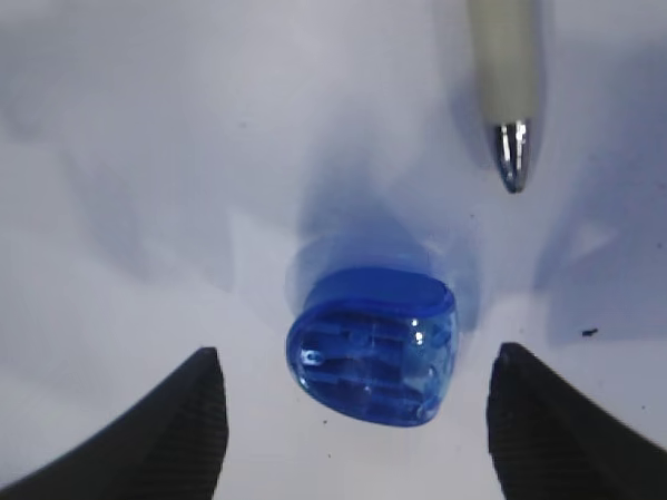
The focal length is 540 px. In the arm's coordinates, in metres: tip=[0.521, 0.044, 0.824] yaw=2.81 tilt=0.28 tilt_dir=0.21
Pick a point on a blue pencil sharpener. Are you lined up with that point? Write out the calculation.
Blue pencil sharpener: at (373, 351)
Where the gripper would land: (358, 344)
Gap right in the picture ≈ 0.004 m
Gap up in the picture ≈ -0.002 m
Picture right, in the arm's axes = (cos(yaw), sin(yaw)) = (cos(2.81), sin(2.81)) = (-0.946, 0.326)
Picture up, in the arm's axes = (-sin(yaw), cos(yaw)) = (-0.326, -0.946)
Move = gap right × picture right + gap up × picture up = 0.004 × (-0.946, 0.326) + (-0.002) × (-0.326, -0.946) = (-0.003, 0.003) m
Goal = tip + move = (0.521, 0.044) + (-0.003, 0.003) = (0.518, 0.047) m
Length of the move = √((-0.003)² + 0.003²) = 0.004 m
Lined up (within 0.02 m)? 0.004 < 0.02, so yes
